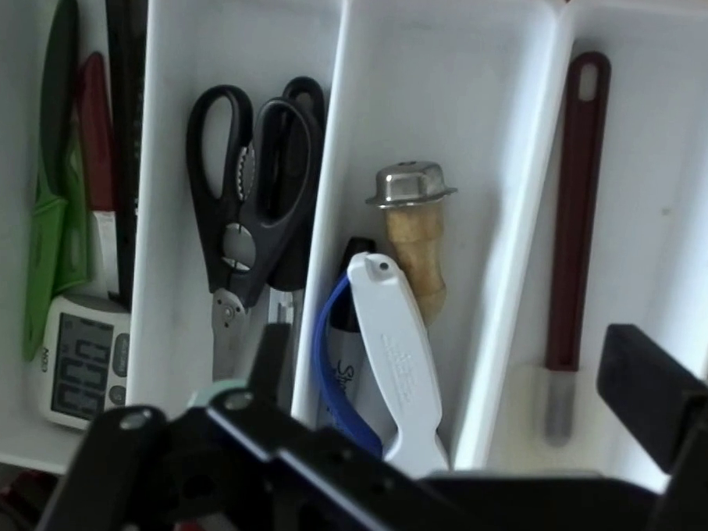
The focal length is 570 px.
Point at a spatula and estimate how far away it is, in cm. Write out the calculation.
Position in the image: (571, 258)
Opposite edges: (558, 444), (589, 52)
Size in the image = √((589 - 558)² + (444 - 52)²) = 393 px
Physical size ≈ 20.9 cm
Depth = focal length × physical size / size in the image = 570 × 20.9 / 393 = 30.3 cm
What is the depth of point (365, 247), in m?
0.308
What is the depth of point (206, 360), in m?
0.345
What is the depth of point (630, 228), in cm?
30.1
